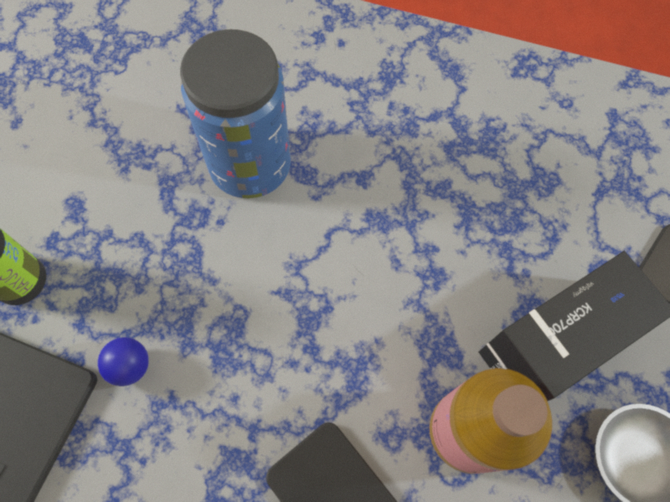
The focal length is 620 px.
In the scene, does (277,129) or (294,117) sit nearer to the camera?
(277,129)

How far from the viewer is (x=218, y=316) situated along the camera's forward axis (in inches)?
21.47

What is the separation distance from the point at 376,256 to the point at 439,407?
0.489 ft

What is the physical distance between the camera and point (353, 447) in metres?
0.501

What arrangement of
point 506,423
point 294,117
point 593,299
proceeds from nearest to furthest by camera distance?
point 506,423, point 593,299, point 294,117

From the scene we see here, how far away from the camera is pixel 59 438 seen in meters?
0.494

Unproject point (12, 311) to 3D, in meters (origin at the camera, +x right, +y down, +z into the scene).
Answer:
(-0.281, 0.053, 0.543)

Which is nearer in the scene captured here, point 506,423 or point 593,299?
point 506,423

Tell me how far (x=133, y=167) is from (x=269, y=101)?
19.4 cm

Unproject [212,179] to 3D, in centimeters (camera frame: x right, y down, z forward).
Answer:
(-11.5, -6.7, 58.4)

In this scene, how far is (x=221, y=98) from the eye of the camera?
452mm

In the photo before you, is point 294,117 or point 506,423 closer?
point 506,423

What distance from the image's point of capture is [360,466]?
49.5cm

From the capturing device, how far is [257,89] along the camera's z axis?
45.5cm

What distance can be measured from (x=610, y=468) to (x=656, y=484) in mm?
37

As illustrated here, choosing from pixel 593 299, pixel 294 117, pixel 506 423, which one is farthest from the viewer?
pixel 294 117

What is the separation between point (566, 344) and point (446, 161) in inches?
8.77

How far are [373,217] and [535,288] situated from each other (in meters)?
0.161

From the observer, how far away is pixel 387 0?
5.688ft

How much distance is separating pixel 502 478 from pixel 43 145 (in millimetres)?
517

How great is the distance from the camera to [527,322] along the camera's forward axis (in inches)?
18.37

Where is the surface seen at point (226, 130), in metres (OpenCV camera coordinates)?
(-0.082, -0.091, 0.472)

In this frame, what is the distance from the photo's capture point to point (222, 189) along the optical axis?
580mm
